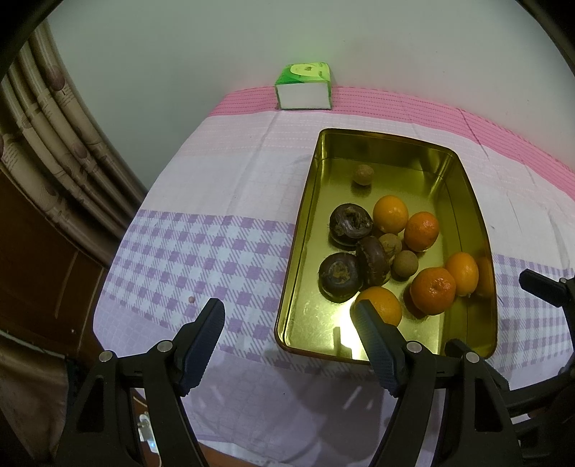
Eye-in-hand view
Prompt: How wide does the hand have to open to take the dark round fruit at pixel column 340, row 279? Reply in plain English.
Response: It measures about 3.3 centimeters.

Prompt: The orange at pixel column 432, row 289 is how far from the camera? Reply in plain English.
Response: Looks like 14.3 centimeters.

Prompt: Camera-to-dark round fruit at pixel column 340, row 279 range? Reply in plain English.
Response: Roughly 16.8 centimeters from the viewpoint.

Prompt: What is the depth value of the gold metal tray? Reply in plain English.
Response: About 23.7 centimeters from the camera.

